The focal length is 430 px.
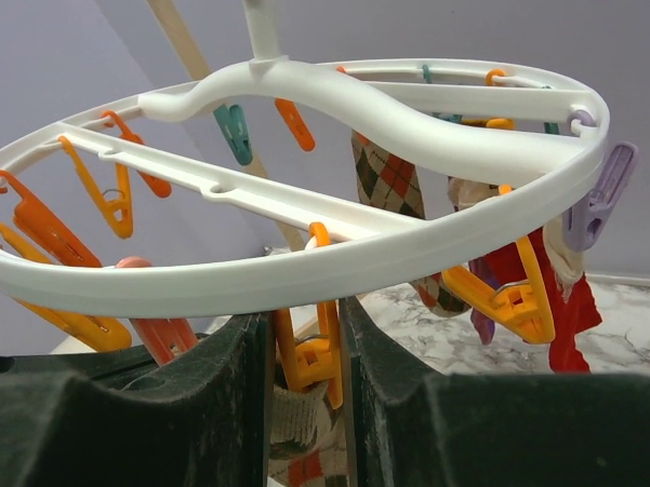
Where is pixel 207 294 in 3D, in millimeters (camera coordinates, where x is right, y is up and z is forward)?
(-30, -13, 109)

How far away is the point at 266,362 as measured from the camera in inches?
4.46

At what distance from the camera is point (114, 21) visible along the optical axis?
29.24 inches

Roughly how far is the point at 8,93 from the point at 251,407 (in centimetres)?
76.7

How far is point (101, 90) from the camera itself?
0.746 metres

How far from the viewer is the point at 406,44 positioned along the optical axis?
0.496m

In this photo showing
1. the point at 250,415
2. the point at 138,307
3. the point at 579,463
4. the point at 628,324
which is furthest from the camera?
the point at 628,324

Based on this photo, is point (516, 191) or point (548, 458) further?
point (516, 191)

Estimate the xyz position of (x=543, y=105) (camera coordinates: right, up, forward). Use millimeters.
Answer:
(109, 69, 211)

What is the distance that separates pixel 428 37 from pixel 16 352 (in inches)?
29.47

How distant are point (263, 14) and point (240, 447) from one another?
0.204 metres

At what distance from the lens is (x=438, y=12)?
44.9 centimetres

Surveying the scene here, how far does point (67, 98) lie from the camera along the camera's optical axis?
0.704 meters

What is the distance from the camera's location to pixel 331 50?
55.2cm

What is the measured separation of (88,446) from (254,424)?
6.5 cm

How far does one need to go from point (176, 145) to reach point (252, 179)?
2.542 ft

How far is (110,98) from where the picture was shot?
760 mm

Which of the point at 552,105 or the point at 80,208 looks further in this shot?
the point at 80,208

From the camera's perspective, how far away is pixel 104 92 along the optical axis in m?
0.749

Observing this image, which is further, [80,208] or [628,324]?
[80,208]

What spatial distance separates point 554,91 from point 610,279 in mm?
496

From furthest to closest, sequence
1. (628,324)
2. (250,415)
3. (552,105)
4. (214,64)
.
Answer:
(214,64) > (628,324) > (552,105) > (250,415)

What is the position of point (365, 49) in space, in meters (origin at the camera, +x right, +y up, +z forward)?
(0.050, 0.241, 0.526)
